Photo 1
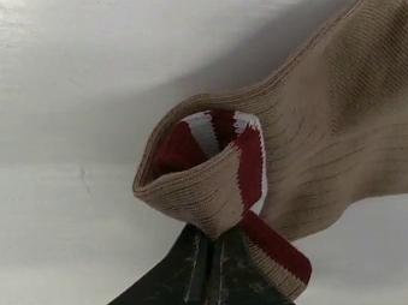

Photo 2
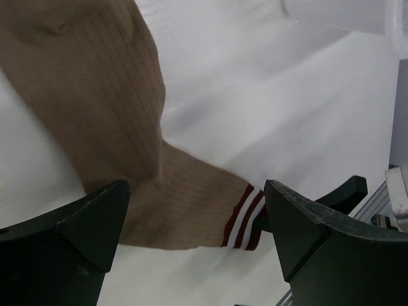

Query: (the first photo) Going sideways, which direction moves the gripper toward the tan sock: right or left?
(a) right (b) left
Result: (a)
